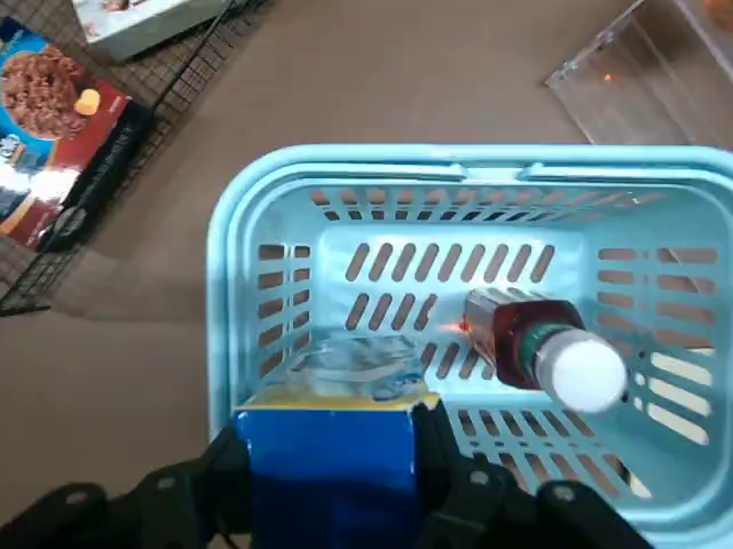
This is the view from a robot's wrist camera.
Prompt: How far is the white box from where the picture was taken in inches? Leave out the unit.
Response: 14.7

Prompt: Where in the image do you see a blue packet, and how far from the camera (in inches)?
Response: (x=332, y=467), 4.7 inches

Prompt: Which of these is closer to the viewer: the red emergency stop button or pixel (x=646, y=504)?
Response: can't see any red emergency stop button

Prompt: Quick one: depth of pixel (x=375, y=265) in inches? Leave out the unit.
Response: 16.6

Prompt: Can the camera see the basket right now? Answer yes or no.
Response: yes

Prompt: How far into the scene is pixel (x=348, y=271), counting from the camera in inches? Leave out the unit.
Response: 16.6

